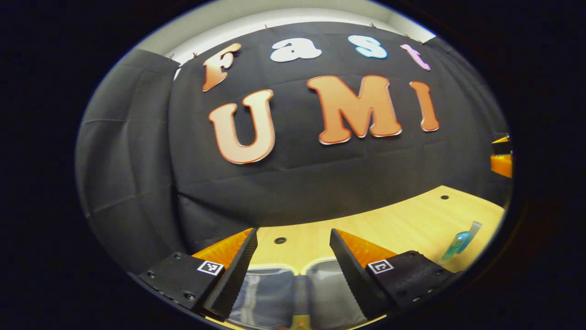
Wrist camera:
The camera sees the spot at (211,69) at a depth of 0.559 metres.
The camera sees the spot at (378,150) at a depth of 0.565 metres.
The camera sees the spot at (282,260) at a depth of 0.459 metres.
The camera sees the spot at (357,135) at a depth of 0.553 metres.
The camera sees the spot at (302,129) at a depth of 0.570 metres.
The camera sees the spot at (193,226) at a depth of 0.664 metres.
